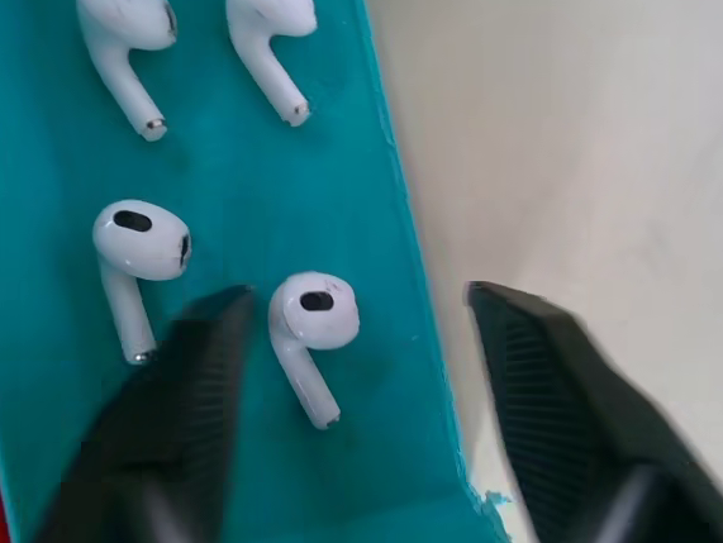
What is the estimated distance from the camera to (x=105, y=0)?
0.293 ft

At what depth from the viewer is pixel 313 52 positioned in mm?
113

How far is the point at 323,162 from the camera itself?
0.114 meters

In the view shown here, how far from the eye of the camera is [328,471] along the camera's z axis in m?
0.112

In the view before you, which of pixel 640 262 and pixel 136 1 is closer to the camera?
pixel 136 1

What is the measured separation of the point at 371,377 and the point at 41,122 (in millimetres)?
89

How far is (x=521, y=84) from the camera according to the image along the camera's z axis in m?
0.126

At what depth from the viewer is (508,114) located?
0.125 meters

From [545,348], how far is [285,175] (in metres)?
0.068

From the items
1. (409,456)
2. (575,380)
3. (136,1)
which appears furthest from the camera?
(409,456)

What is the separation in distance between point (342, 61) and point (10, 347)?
8.8 centimetres

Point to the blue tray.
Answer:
(28, 374)

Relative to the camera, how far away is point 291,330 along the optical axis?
3.95 inches

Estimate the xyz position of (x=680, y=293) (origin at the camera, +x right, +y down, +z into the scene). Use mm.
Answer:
(81, 5, 130)

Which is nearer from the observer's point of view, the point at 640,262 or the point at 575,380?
the point at 575,380

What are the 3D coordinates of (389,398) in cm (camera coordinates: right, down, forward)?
(0.6, 2.9, 11.5)

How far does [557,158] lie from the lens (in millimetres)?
126

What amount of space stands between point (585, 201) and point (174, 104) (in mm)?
102
